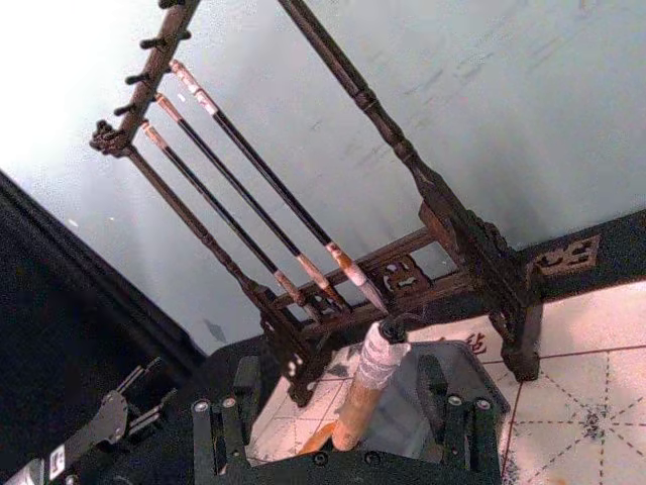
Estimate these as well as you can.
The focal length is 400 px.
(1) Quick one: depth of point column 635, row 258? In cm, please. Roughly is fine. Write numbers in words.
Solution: Twenty-seven centimetres
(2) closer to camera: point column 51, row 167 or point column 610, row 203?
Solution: Point column 610, row 203
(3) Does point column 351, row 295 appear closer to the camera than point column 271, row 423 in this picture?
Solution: No
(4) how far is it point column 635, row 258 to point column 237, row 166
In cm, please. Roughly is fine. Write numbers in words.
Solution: Forty-two centimetres
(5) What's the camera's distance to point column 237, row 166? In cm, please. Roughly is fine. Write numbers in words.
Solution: Fifty-two centimetres
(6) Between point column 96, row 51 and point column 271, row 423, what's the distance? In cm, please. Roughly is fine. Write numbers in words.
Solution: Fifty-three centimetres
